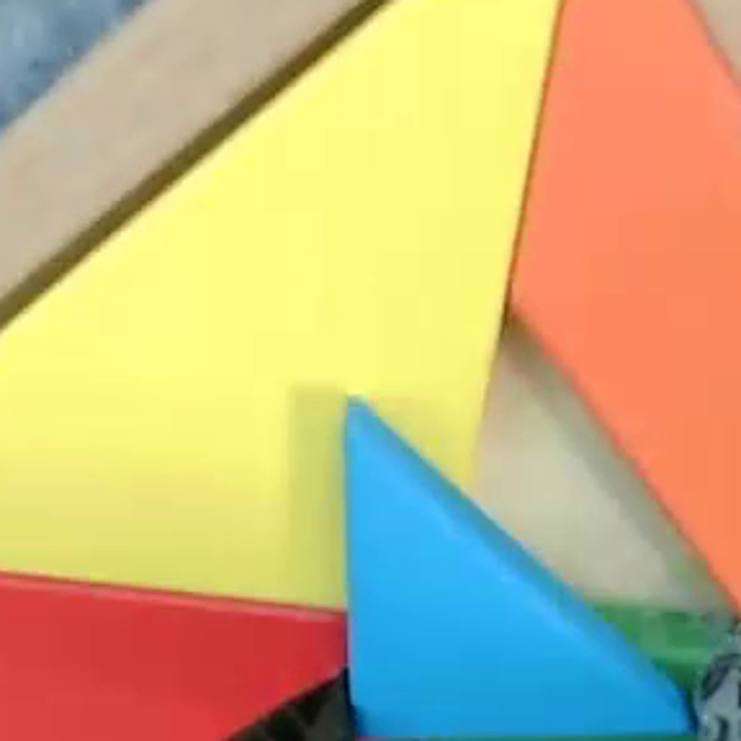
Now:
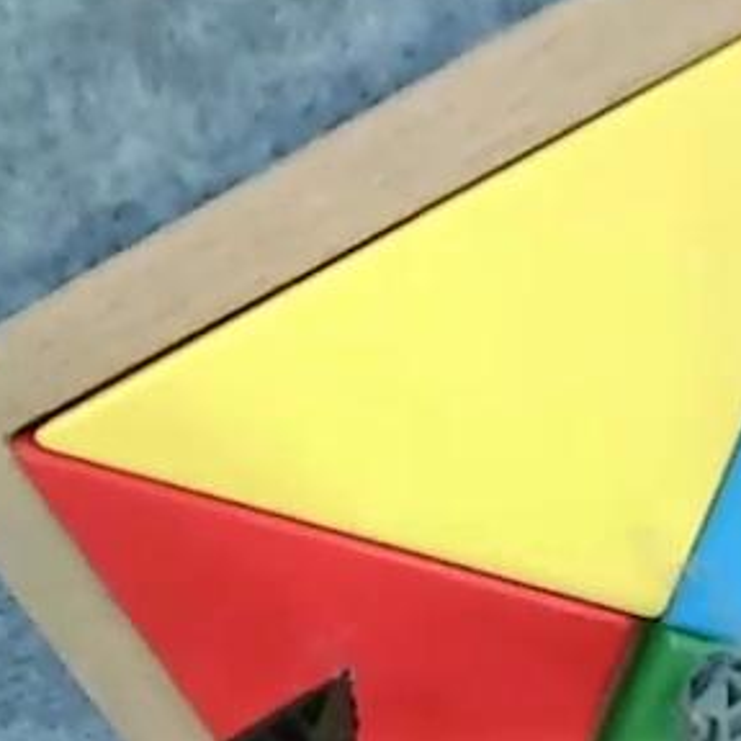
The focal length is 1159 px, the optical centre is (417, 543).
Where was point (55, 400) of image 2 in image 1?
out of view
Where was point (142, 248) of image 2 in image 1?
out of view
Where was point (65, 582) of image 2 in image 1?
out of view
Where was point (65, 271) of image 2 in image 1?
out of view
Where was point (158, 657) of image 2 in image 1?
out of view
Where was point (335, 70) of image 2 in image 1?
out of view
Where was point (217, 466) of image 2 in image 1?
out of view
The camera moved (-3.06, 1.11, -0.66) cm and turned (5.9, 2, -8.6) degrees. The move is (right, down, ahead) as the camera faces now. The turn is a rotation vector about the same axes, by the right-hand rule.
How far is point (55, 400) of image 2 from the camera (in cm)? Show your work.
Same point in image 1: out of view, so can't triangulate
Depth by eye ≈ 11.8 cm
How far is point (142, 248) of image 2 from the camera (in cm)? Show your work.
Same point in image 1: out of view, so can't triangulate
Depth by eye ≈ 11.2 cm
